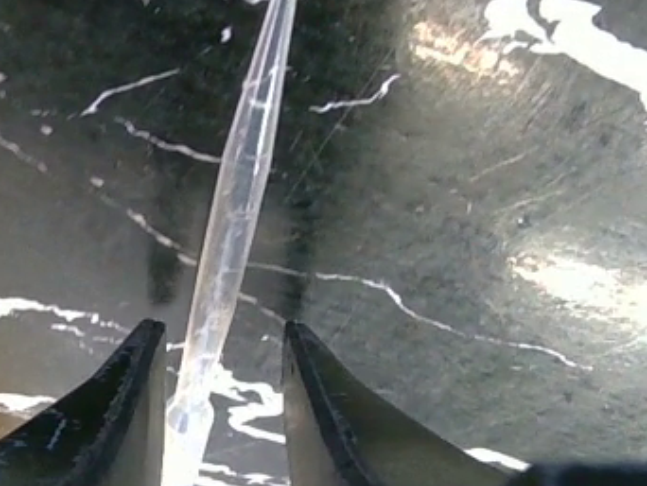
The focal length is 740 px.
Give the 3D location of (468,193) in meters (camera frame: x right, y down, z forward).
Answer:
(0.024, -0.008, 0.128)

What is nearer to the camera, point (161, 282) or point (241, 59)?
point (241, 59)

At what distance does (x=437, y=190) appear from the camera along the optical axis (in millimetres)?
127

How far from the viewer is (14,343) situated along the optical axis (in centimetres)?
15.7

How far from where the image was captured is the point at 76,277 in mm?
141

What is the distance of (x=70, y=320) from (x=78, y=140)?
0.162 feet

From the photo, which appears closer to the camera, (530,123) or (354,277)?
(530,123)

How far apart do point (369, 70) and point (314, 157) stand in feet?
0.060

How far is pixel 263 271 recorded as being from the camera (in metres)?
0.141

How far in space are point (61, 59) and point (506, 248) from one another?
3.28 inches

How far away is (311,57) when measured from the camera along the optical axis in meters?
0.108

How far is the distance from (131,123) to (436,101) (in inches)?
1.85

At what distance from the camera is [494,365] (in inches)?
6.55

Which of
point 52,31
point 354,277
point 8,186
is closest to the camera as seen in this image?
point 52,31

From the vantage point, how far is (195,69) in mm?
108

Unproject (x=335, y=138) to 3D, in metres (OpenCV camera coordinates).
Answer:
(0.002, -0.016, 0.118)

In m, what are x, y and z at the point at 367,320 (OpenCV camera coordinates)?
(0.009, 0.016, 0.153)

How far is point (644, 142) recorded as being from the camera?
0.399ft

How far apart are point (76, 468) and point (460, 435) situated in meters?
0.131

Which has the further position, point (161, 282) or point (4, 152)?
point (161, 282)

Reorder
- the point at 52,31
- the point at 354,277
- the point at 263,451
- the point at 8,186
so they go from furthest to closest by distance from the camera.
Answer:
the point at 263,451, the point at 354,277, the point at 8,186, the point at 52,31

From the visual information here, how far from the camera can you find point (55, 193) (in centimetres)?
12.5

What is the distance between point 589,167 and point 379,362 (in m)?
0.063
